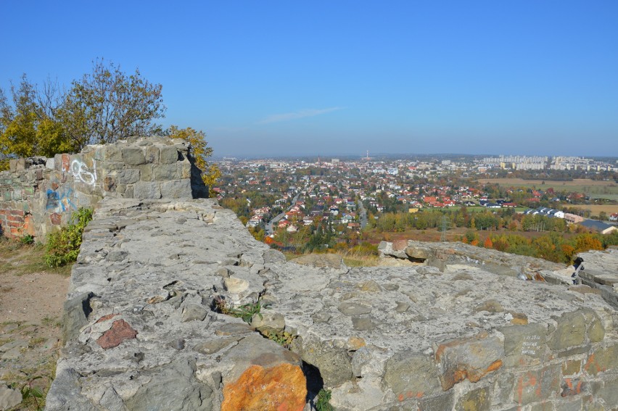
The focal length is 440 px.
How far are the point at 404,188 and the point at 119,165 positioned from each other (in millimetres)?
39209

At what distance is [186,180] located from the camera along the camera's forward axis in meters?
6.21

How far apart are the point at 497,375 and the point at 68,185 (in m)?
7.04

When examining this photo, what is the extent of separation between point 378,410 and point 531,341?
95 centimetres

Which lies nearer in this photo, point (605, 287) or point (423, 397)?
point (423, 397)

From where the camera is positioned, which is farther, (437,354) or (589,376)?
(589,376)

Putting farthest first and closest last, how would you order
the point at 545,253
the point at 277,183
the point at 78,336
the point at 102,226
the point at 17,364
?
the point at 277,183 → the point at 545,253 → the point at 102,226 → the point at 17,364 → the point at 78,336

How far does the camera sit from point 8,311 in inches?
189

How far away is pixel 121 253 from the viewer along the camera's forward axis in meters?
3.39

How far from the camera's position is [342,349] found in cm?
210

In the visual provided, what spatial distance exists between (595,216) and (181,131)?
1165 inches

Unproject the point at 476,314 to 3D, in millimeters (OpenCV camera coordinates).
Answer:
(956, 622, 2512)

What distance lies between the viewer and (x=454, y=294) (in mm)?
2779

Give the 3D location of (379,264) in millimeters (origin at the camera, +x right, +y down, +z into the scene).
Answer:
(1161, 964, 7211)

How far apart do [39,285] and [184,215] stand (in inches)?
91.9

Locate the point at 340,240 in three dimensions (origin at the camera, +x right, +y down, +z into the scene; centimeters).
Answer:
(131, 145, 1828)

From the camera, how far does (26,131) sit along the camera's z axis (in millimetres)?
11070

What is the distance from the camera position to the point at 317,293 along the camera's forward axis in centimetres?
272

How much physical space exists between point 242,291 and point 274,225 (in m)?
14.9

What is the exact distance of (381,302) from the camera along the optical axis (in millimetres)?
2604

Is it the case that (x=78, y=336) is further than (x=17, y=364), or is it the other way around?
(x=17, y=364)

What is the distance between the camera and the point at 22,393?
2.85m

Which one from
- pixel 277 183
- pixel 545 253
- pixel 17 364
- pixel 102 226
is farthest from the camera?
pixel 277 183
